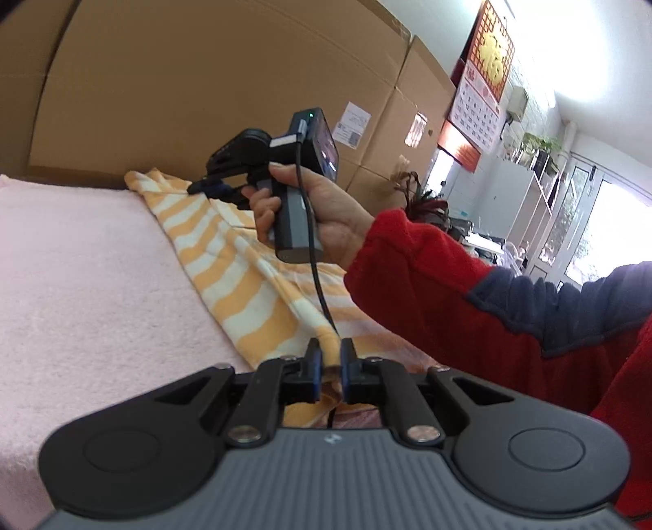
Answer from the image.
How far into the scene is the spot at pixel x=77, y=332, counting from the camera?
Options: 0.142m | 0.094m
0.142m
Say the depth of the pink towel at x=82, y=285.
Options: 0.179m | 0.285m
0.179m
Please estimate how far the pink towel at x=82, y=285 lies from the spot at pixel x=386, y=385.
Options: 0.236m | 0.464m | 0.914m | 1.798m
0.236m
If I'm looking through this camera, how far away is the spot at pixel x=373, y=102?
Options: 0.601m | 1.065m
0.601m
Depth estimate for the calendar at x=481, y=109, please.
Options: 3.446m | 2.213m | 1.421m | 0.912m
0.912m
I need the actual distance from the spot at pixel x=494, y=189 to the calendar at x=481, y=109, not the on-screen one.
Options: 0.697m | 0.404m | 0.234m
0.404m
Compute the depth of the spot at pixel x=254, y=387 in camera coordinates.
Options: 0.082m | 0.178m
0.082m
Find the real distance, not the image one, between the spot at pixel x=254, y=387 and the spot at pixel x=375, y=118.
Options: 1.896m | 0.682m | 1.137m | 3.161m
0.682m
